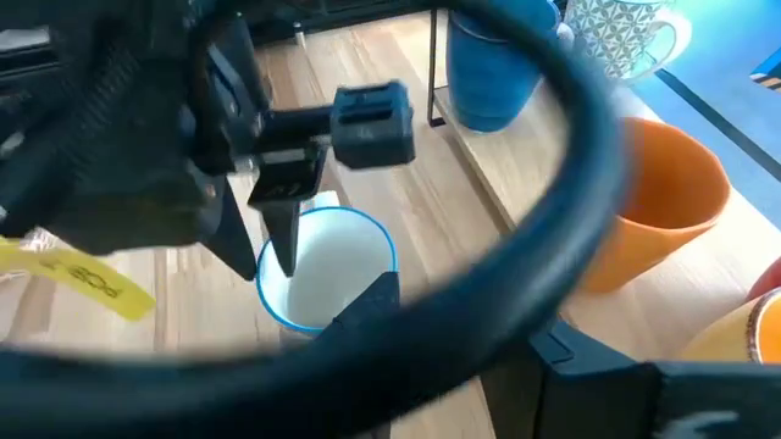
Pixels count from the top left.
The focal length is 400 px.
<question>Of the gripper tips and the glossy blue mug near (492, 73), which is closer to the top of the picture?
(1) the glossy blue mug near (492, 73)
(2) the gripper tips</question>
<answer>1</answer>
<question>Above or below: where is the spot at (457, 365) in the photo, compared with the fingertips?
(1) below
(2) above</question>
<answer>1</answer>
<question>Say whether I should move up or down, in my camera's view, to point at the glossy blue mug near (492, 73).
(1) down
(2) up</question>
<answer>2</answer>
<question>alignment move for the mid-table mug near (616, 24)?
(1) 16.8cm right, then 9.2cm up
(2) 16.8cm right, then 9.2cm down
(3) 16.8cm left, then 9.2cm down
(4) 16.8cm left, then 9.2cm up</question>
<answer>1</answer>
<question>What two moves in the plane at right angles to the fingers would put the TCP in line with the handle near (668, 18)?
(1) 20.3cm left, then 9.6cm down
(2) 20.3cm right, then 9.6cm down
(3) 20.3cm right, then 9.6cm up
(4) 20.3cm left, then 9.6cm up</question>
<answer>3</answer>
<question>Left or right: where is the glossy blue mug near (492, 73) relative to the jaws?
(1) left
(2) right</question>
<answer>2</answer>
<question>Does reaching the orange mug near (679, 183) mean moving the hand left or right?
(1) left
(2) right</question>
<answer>2</answer>
